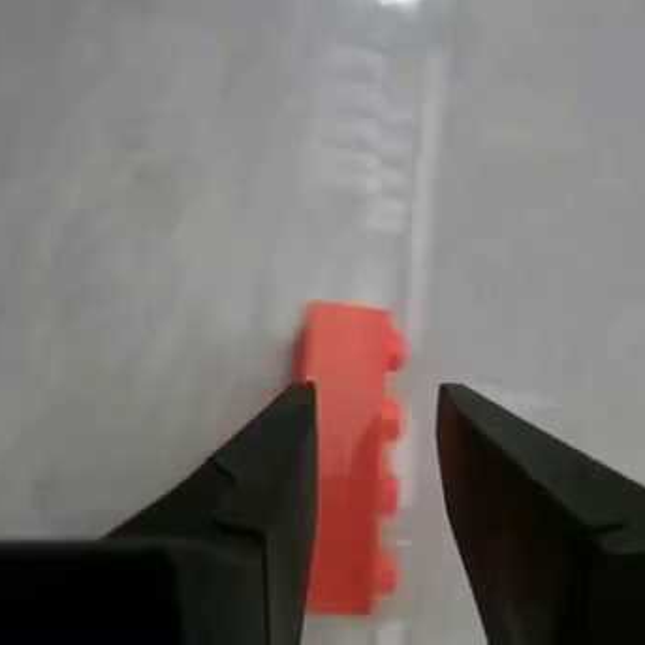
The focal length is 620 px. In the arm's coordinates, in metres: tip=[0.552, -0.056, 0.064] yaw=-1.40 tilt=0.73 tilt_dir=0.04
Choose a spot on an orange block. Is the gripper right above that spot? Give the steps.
Orange block: pixel (350, 345)
Where the gripper would land: (354, 434)
Error right in the picture ≈ -0.001 m
Error up in the picture ≈ 0.019 m
Picture right, in the arm's axes = (cos(yaw), sin(yaw)) = (cos(-1.40), sin(-1.40)) = (0.170, -0.985)
Picture up, in the arm's axes = (-sin(yaw), cos(yaw)) = (0.985, 0.170)
Move = error right × picture right + error up × picture up = -0.001 × (0.170, -0.985) + 0.019 × (0.985, 0.170) = (0.019, 0.004) m
Target = tip + move = (0.552, -0.056) + (0.019, 0.004) = (0.571, -0.052) m
Length of the move = √(0.019² + 0.004²) = 0.019 m
Lined up (within 0.02 m)? 0.019 < 0.02, so yes
